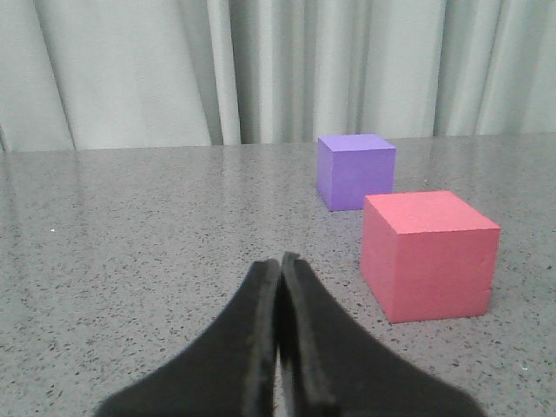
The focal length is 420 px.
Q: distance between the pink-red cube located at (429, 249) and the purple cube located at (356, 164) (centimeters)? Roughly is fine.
17 cm
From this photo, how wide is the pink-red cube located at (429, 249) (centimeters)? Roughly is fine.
8 cm
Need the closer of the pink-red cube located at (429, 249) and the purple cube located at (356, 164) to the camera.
the pink-red cube
